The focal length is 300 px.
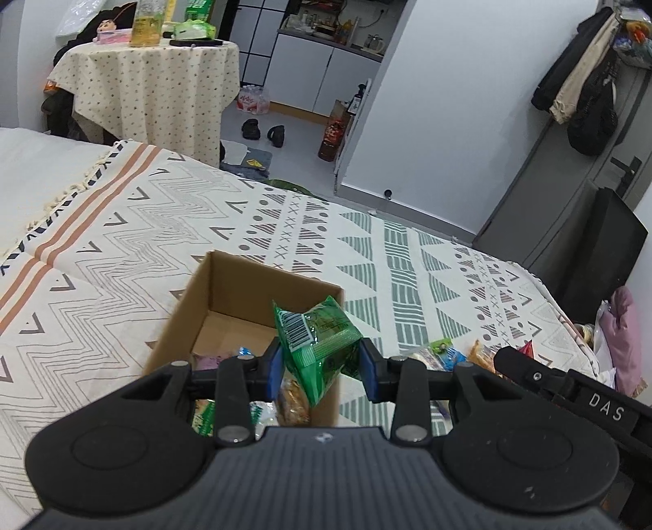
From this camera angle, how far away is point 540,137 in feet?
3.941

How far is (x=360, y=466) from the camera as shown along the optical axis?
50mm

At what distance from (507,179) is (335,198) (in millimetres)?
994

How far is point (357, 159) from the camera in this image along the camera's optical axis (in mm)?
1473

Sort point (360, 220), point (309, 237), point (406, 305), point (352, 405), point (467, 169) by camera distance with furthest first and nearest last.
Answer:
1. point (467, 169)
2. point (360, 220)
3. point (309, 237)
4. point (406, 305)
5. point (352, 405)

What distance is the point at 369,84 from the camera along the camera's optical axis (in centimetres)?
141.2

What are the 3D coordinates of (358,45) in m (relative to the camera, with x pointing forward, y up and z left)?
(2.246, 2.112, -0.341)

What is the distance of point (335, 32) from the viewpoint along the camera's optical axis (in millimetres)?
2073

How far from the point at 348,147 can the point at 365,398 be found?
4.880 ft

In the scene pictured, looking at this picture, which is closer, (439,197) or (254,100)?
(439,197)

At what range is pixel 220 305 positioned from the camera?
0.349 m

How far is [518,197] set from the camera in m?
1.364

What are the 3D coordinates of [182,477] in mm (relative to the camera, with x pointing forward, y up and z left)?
(43, -39, 26)

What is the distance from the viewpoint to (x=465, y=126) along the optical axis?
49.95 inches

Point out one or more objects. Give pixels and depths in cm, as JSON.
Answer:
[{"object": "bed", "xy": [408, 261], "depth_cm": 57.0}, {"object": "open cardboard box", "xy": [228, 281], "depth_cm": 32.6}, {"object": "green snack bag", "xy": [316, 338], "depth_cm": 13.2}]

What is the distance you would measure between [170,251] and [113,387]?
22.9 cm

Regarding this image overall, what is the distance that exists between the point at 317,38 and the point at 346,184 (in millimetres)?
1439

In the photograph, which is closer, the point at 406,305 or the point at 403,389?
the point at 403,389
